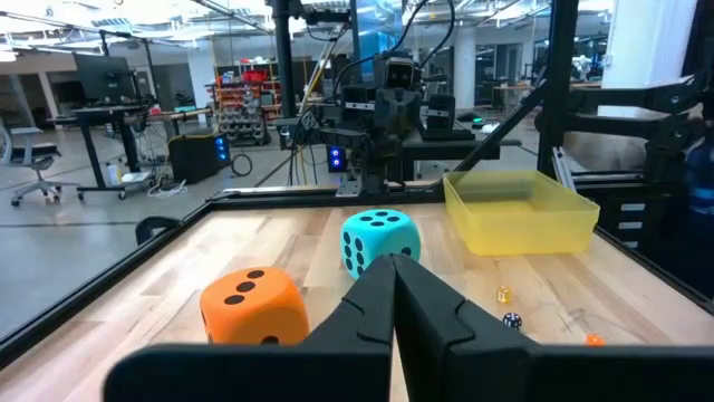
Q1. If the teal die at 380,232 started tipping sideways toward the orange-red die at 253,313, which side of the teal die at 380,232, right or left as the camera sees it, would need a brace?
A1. left

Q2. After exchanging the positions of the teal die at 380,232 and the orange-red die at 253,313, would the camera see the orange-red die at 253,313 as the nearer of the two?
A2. no

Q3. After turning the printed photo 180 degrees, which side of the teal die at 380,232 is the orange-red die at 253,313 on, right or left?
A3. right

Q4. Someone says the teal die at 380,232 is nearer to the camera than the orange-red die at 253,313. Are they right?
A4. no

